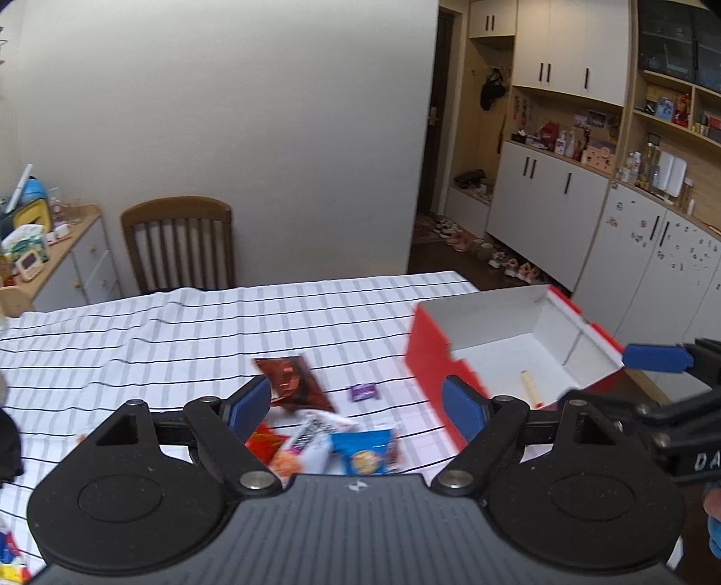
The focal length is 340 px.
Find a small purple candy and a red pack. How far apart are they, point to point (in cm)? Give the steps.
Small purple candy: at (364, 391), depth ≈ 42.4 cm
Red pack: at (263, 444), depth ≈ 29.8 cm
Difference across the image ≈ 10.2 cm
Depth difference = 42.4 - 29.8 = 12.6 cm
Distance = sqrt(difference across the image^2 + depth difference^2) = sqrt(10.2^2 + 12.6^2) = 16.2 cm
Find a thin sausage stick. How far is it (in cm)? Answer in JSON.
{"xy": [528, 387], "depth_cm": 43.8}
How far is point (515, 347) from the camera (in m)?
0.521
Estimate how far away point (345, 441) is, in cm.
31.1
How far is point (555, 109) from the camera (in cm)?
188.8
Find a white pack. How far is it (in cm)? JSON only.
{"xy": [311, 438], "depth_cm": 31.4}
